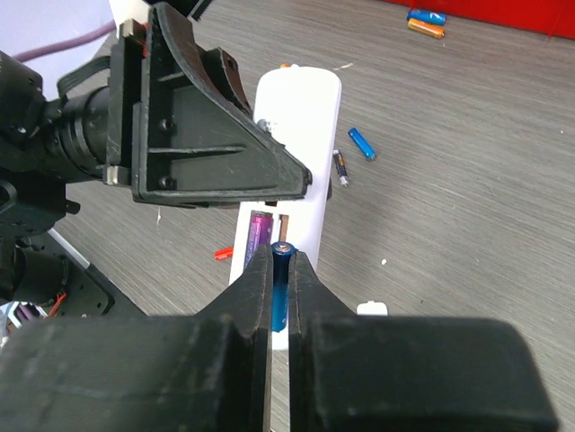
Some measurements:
* **the surface at (406, 275) depth estimate:** 32.6 centimetres
* **the surface at (121, 359)/the surface at (313, 57) farther from lens:** The surface at (313, 57)
* **straight-line distance the surface at (313, 57) to the surface at (395, 46):** 9.9 centimetres
* **the surface at (211, 128) distance to camera:** 17.4 centimetres
* **estimated 3D distance, the surface at (211, 128) to the surface at (114, 50):** 6.8 centimetres
* **distance the surface at (343, 48) to the surface at (121, 359):** 45.8 centimetres
* **the surface at (114, 50) camera depth:** 18.2 centimetres
